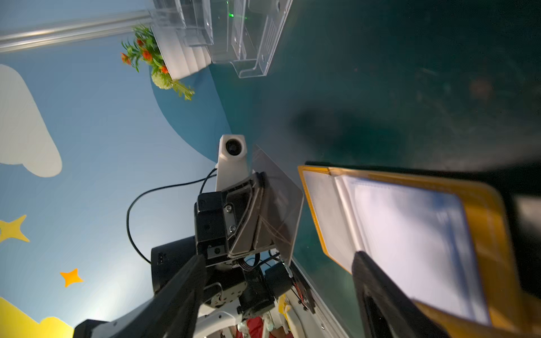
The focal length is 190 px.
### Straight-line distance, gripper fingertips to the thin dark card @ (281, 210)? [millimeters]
49

